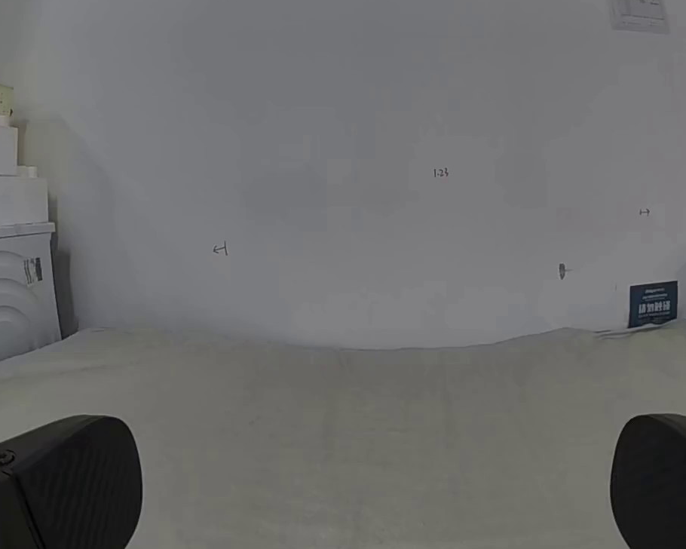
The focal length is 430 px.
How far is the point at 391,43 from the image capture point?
107.4 cm

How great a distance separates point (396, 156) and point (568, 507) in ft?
3.079

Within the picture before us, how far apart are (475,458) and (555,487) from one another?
0.436ft

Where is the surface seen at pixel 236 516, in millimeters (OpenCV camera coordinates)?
(-136, 308, 482)

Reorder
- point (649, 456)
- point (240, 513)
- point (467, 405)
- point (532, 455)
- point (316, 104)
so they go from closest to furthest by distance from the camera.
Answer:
point (649, 456), point (240, 513), point (532, 455), point (467, 405), point (316, 104)

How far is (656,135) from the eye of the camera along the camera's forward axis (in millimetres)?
993

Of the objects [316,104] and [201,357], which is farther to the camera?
[316,104]

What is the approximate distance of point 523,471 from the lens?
1.748 ft

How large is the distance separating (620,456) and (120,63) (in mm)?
1588

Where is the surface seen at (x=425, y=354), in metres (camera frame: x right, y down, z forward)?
(0.206, 0.207, 1.065)

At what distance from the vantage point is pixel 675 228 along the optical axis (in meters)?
1.029

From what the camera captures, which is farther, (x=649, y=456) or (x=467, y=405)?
(x=467, y=405)

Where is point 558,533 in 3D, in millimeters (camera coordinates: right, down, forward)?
(238, 311, 401)

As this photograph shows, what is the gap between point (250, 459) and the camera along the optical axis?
0.614 meters

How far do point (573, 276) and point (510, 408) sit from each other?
1.888 feet

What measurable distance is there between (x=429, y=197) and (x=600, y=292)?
1.911 ft

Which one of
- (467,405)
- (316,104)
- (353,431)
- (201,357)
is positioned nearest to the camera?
(353,431)

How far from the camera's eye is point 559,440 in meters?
0.587

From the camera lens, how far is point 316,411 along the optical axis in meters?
0.777

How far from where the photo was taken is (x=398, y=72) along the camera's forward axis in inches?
42.78

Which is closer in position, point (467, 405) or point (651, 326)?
point (467, 405)

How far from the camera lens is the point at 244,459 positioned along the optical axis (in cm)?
61.2

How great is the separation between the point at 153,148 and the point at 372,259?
776 millimetres
